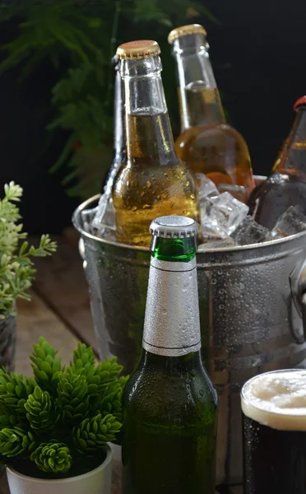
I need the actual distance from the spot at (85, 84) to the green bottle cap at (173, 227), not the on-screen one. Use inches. roughly 23.5 inches
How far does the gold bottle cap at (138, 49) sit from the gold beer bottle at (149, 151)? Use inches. roughly 3.1 inches
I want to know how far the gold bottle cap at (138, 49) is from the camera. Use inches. roughly 30.5 inches
